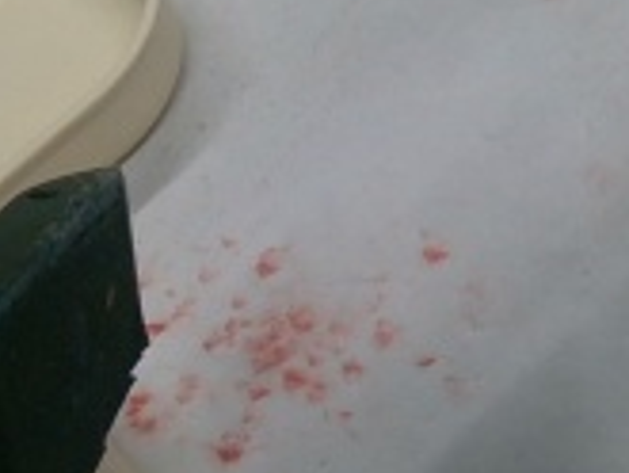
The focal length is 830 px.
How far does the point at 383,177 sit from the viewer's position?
164mm

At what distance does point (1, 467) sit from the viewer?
0.249ft

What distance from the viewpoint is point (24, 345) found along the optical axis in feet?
0.261

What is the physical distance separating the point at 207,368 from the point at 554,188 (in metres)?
0.072

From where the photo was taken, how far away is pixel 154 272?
169mm

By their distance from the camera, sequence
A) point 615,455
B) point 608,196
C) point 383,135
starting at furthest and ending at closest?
1. point 383,135
2. point 608,196
3. point 615,455

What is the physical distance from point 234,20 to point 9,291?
0.438ft

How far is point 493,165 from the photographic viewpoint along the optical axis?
158mm

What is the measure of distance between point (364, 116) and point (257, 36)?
38mm

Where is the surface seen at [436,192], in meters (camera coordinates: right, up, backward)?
(0.024, 0.008, -0.159)

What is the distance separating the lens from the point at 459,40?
17.6cm

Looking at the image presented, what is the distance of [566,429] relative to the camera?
0.423ft

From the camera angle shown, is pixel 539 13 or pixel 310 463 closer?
pixel 310 463

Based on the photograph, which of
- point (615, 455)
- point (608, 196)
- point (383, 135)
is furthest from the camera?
point (383, 135)

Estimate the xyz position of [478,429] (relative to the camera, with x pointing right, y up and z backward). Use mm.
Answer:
(27, -32, -133)

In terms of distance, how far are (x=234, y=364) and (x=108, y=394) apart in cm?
5.5

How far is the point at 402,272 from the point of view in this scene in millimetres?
152

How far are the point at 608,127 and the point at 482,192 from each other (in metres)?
0.027

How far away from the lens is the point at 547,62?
0.166 meters

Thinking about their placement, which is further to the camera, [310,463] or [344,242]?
[344,242]

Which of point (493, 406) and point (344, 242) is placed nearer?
point (493, 406)

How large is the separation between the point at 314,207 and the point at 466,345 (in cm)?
4.3

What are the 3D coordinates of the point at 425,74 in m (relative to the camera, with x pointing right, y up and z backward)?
(0.024, 0.034, -0.174)
